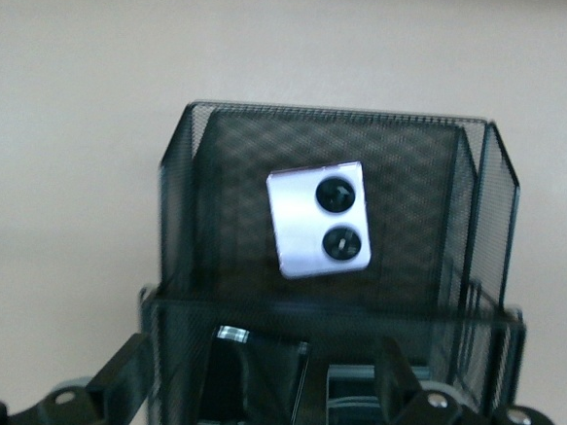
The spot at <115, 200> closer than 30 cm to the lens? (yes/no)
No
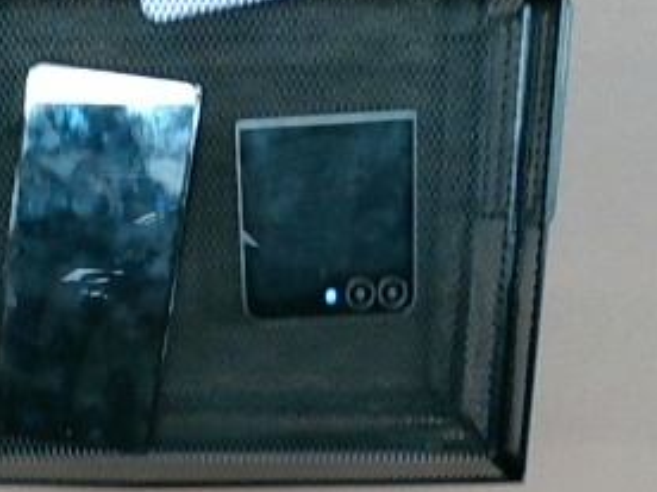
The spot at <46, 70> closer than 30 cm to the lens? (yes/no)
No
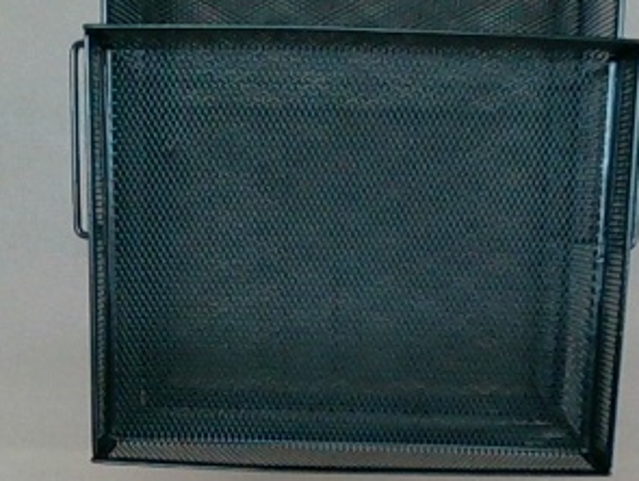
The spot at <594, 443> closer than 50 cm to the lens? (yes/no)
Yes
